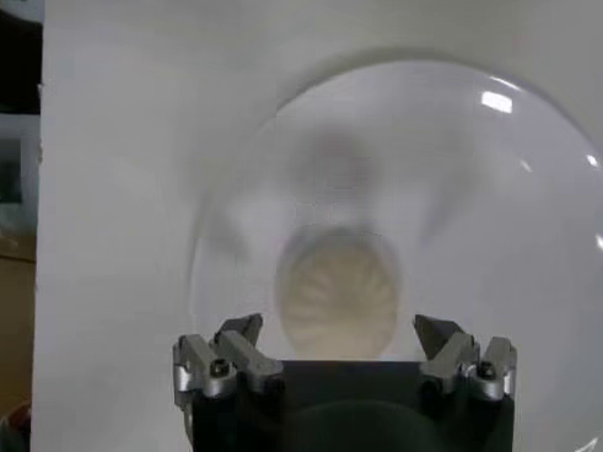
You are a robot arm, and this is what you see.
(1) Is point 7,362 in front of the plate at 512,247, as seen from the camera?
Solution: no
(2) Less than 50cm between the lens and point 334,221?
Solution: yes
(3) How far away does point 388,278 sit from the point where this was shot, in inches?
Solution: Estimated at 11.0in.
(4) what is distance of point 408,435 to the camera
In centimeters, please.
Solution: About 11.7cm.
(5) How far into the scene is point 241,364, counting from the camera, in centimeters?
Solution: It's roughly 15.8cm from the lens.
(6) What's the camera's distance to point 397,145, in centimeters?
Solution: Around 27.4cm.
